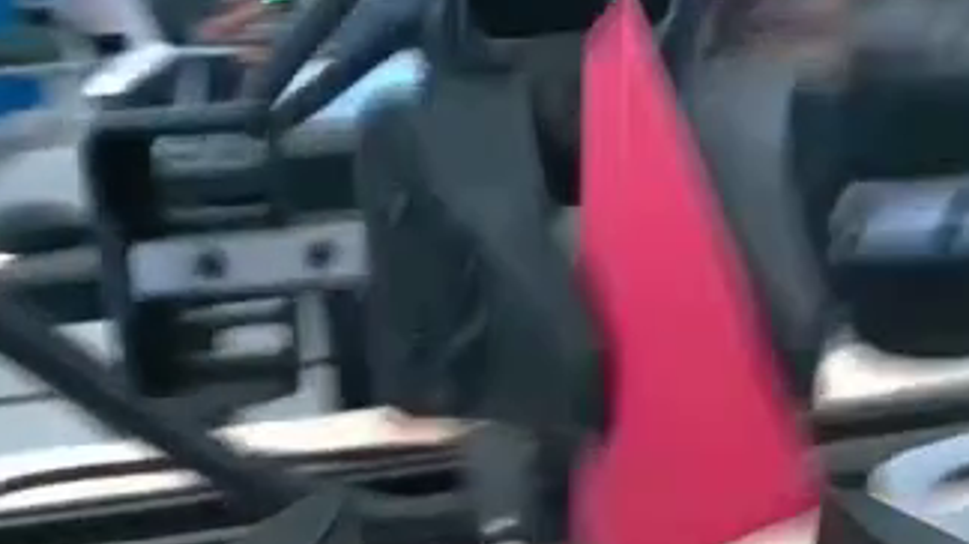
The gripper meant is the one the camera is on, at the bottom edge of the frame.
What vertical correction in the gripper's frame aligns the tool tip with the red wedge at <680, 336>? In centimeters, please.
2.1 up
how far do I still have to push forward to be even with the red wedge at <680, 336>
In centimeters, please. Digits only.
0.7
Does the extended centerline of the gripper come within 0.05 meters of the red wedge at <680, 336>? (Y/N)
Y.
